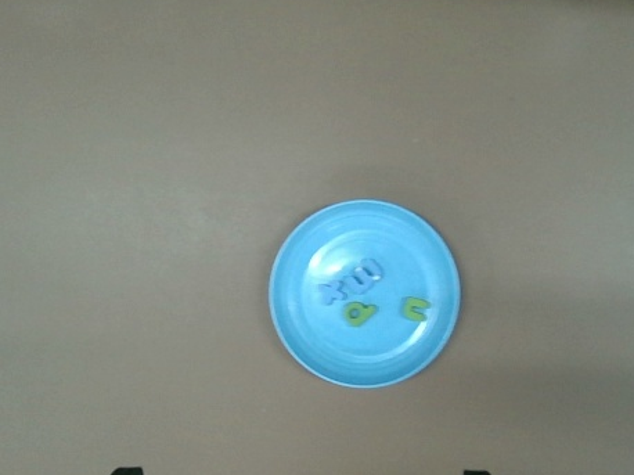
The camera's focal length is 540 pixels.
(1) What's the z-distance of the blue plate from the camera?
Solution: 0.591 m
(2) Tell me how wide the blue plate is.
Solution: 0.204 m
